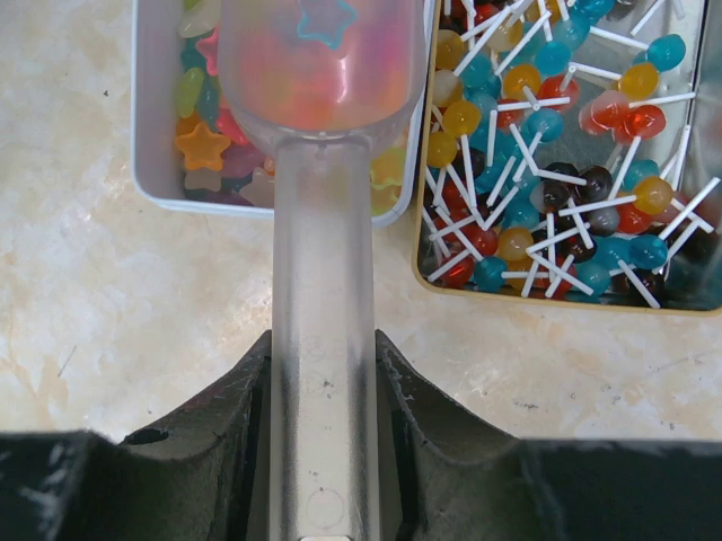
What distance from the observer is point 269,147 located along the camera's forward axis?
134 millimetres

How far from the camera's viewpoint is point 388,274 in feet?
0.75

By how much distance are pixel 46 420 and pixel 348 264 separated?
21.8cm

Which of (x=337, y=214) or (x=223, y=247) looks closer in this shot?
(x=337, y=214)

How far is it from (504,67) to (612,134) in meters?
0.06

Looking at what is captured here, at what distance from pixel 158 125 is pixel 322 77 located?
0.08m

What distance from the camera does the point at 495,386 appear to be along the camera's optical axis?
0.23 metres

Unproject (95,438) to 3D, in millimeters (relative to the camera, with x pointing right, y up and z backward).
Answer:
(-19, -12, -34)

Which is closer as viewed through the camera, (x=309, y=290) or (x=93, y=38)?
(x=309, y=290)

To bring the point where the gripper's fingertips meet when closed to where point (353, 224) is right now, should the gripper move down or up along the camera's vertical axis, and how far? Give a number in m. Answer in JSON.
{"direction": "up", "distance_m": 0.033}

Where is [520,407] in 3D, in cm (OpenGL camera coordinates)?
(7.5, -6.4, -23.1)

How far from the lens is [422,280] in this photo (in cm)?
17.7

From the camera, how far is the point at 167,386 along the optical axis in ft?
0.78

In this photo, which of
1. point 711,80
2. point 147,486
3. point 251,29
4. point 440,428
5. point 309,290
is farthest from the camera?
point 711,80

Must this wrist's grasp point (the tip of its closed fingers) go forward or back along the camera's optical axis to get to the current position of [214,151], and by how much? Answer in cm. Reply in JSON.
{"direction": "forward", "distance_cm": 5.5}

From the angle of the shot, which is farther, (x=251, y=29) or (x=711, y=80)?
(x=711, y=80)

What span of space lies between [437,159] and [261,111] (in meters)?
0.09

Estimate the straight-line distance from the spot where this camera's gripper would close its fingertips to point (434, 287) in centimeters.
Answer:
4.9

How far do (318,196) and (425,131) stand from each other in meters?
0.07

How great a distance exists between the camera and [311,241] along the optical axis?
0.12 m

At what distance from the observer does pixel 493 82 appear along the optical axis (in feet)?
0.66

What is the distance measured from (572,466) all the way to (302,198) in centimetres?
9.9

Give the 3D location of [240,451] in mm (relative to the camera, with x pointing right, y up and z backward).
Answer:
(-17, -25, -67)

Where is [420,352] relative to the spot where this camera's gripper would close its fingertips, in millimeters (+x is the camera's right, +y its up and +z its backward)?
(38, -17, -82)

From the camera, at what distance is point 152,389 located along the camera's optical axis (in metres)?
0.24

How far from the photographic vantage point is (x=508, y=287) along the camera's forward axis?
0.20m

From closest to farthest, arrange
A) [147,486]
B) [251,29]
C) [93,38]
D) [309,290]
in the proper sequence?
[147,486] < [309,290] < [251,29] < [93,38]
